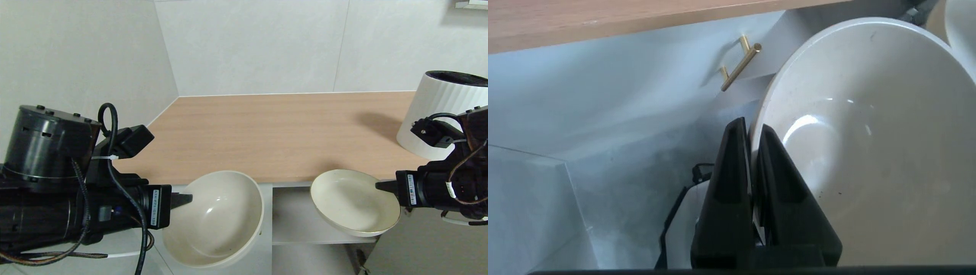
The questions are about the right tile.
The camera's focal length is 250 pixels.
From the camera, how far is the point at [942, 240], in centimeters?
15.5 centimeters
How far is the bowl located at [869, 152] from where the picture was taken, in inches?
7.4 inches
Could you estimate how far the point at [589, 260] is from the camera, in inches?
29.8 inches
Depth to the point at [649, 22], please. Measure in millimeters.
176 millimeters
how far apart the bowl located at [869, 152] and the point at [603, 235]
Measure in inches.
34.9 inches
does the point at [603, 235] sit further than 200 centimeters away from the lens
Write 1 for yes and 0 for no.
0
